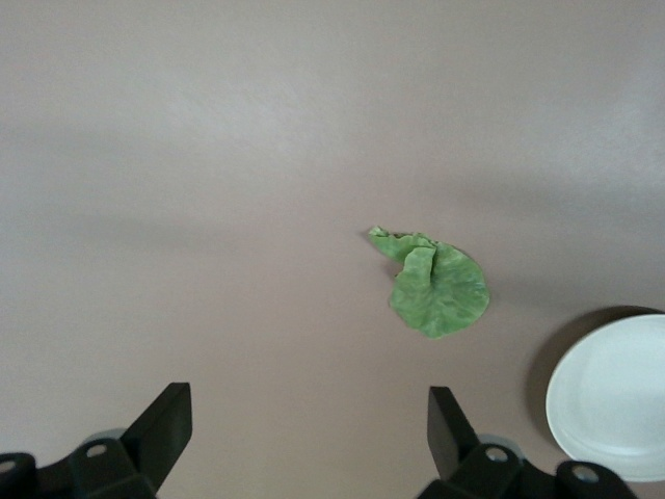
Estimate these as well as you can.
Would the lettuce located at x=435, y=286 make it through a 7.6 inches-wide passage?
Yes
depth of the lettuce located at x=435, y=286
Use inches.
17.4
